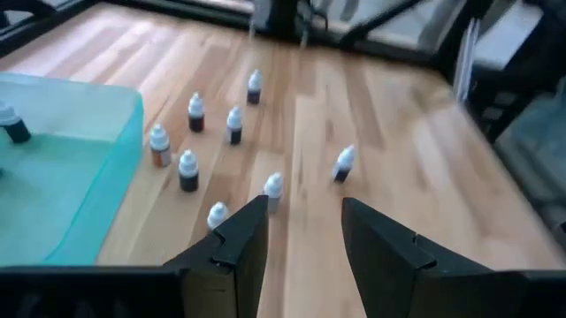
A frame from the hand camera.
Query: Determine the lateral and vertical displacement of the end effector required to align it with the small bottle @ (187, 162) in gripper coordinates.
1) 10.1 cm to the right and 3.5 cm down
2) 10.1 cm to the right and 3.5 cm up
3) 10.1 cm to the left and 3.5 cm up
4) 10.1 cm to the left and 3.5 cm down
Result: 4
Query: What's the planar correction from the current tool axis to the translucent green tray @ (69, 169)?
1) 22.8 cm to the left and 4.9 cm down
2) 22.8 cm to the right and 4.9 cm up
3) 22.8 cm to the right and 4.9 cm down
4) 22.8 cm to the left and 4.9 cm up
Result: 1
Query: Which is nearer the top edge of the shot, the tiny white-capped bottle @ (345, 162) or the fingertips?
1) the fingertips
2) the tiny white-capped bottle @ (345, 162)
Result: 2
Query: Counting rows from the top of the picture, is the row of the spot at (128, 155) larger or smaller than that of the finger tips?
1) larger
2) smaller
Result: 2
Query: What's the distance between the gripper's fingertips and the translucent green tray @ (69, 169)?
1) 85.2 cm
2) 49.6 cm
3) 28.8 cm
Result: 3
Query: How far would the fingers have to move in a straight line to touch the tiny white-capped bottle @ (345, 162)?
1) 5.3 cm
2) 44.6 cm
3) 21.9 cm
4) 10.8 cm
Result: 3
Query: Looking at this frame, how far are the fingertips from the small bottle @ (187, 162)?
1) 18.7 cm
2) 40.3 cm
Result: 1
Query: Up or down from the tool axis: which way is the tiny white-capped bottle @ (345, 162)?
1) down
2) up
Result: 1
